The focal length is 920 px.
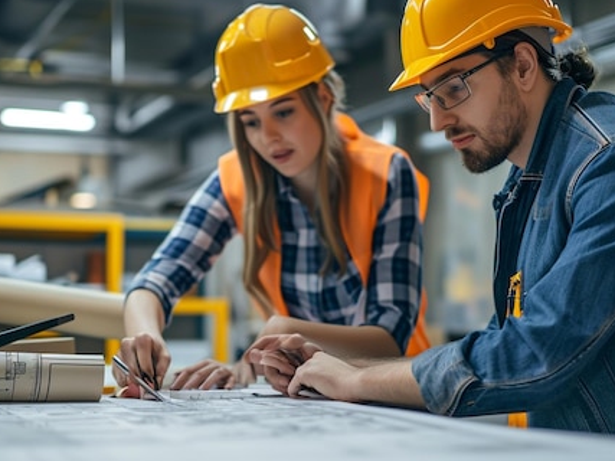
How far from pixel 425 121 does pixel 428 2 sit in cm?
512

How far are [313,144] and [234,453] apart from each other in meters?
1.42

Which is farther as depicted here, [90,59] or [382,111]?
[90,59]

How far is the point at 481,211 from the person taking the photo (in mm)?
6116

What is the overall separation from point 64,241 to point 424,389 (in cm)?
367

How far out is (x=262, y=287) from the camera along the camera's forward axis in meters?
2.28

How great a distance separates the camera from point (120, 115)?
11763mm

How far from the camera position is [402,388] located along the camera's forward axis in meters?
1.34

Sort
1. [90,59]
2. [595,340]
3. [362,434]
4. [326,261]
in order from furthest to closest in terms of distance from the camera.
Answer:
[90,59], [326,261], [595,340], [362,434]

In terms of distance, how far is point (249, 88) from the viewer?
219cm

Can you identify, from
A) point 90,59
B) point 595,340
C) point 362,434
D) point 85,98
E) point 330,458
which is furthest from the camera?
point 85,98

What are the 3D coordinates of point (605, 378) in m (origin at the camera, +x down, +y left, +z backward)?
(0.21, -0.43, -1.34)

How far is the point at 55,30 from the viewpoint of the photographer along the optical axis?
24.6 feet

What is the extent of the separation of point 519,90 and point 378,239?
1.98 ft

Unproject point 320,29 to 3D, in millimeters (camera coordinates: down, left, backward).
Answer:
(-1489, -96, -6830)

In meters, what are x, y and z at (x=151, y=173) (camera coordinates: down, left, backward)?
(-0.73, 2.00, -11.81)

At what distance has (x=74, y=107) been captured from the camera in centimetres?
1088

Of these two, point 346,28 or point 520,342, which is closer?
point 520,342

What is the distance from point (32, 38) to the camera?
20.2 feet

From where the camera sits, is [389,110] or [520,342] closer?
[520,342]

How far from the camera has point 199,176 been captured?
1031cm

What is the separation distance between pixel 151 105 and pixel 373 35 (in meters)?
4.28

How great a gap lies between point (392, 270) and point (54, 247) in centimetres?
303
